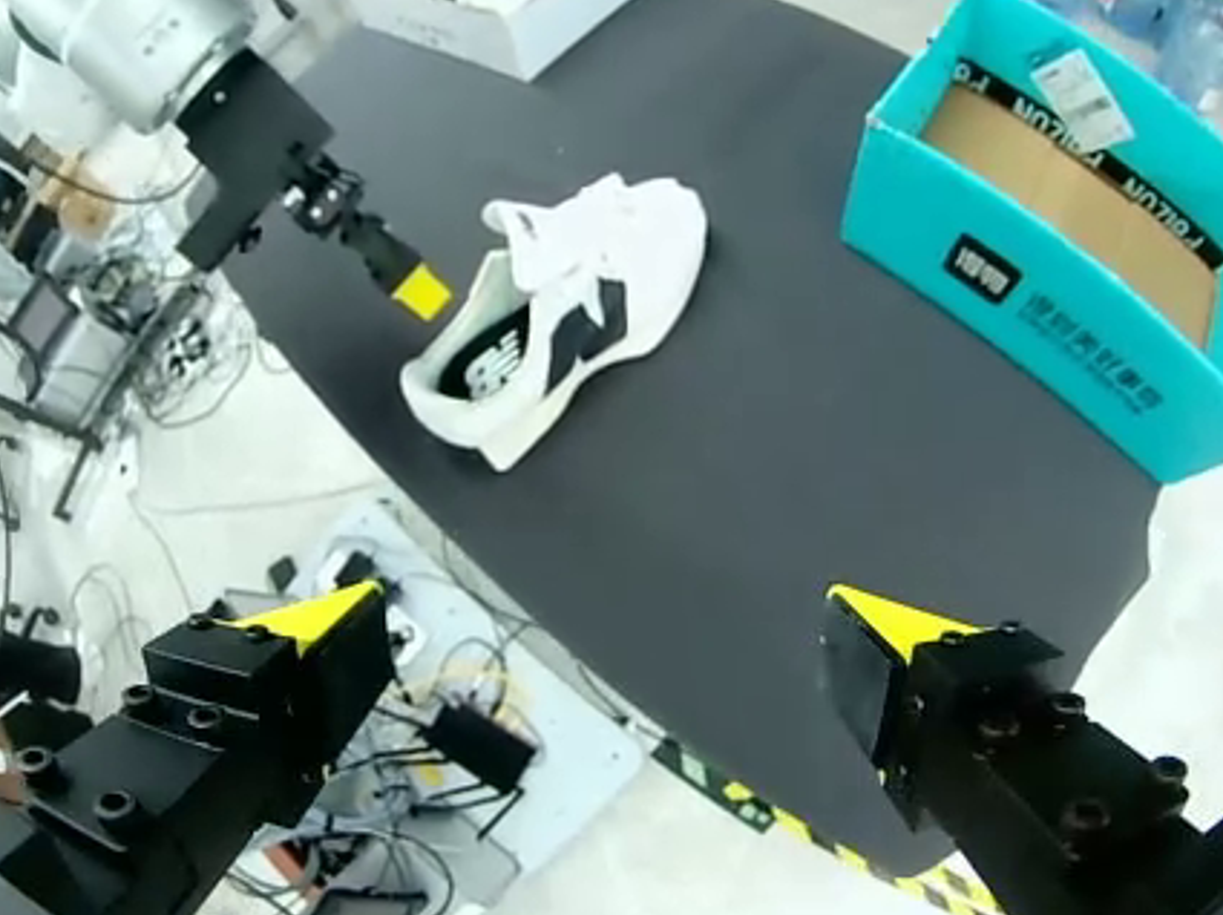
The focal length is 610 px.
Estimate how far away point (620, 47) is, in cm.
64.9
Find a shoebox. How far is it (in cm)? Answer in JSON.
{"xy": [1037, 185], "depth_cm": 49.0}
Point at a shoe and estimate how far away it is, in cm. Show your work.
Pixel: (588, 286)
Edges: (483, 456), (623, 181)
Apparent span = sqrt((623 - 483)^2 + (456 - 181)^2) = 309 px
True span: about 24.5 cm
Depth = focal length * true span / apparent span = 610 * 24.5 / 309 = 48.4 cm
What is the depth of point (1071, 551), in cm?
38.1
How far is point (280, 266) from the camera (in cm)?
62.5
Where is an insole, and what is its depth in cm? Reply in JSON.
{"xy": [493, 358], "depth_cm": 47.6}
